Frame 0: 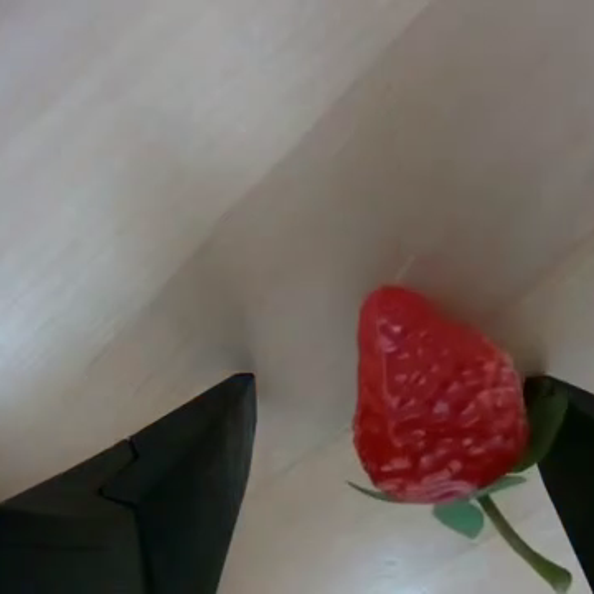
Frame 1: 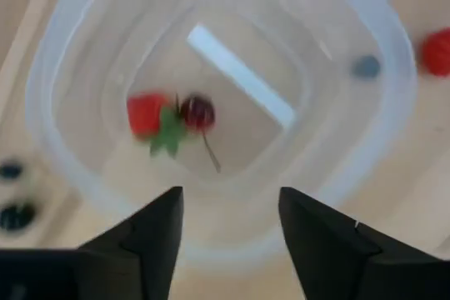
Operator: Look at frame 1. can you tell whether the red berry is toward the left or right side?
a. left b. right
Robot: b
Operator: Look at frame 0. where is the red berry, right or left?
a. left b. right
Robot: b
